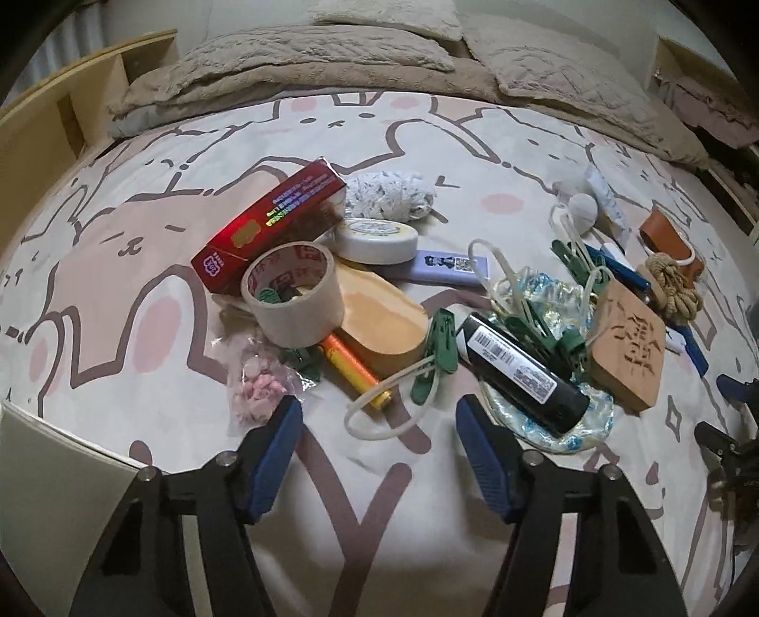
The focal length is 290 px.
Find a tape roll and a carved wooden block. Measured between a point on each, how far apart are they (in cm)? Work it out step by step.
Tape roll: at (301, 322), depth ≈ 12.1 cm
Carved wooden block: at (623, 337), depth ≈ 13.2 cm
Difference in the image plane ≈ 18.3 cm
Depth difference = 13.2 - 12.1 = 1.1 cm
Total distance = √(difference in the image plane² + depth difference²) = √(18.3² + 1.1²) = 18.3 cm
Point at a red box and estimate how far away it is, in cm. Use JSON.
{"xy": [307, 204], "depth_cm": 13.0}
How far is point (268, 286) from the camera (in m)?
0.138
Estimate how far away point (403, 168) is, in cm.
25.2
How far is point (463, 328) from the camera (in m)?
0.147
